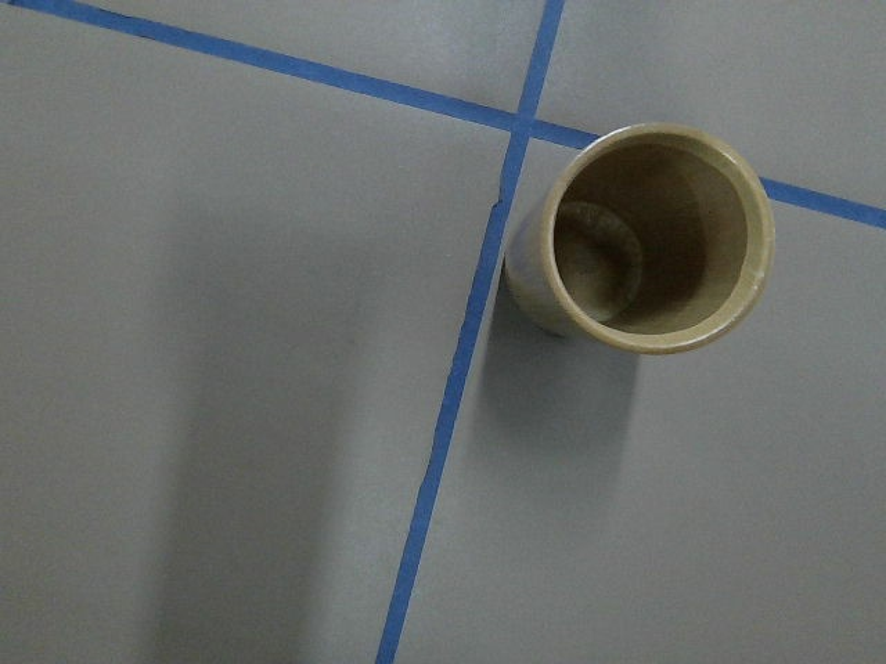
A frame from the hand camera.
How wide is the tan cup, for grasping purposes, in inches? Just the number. 3.2
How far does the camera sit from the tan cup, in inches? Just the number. 13.5
